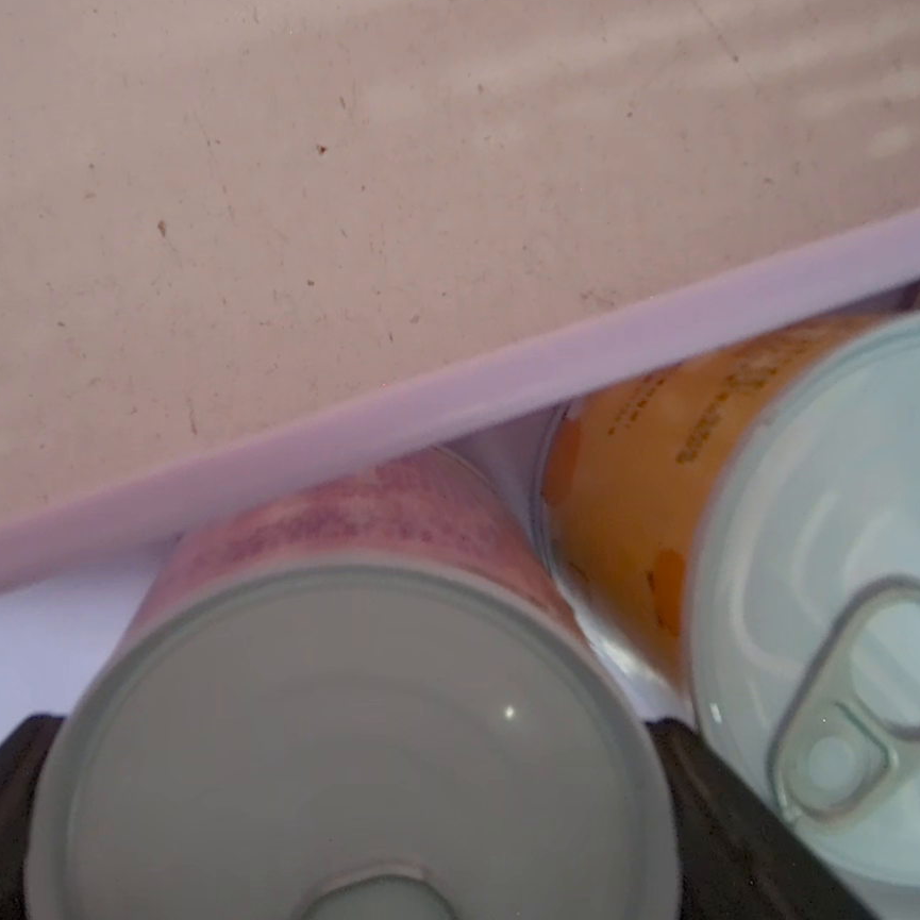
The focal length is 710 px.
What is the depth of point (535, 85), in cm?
14.8
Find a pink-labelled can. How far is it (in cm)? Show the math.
Pixel: (355, 803)
Edges: (64, 727), (641, 727)
Apparent size = 641 − 64 = 577 px
Real size ≈ 5.6 cm
Depth = focal length × real size ÷ apparent size = 710 × 5.6 ÷ 577 = 6.9 cm
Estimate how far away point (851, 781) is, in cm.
9.3
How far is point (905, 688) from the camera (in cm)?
9.3
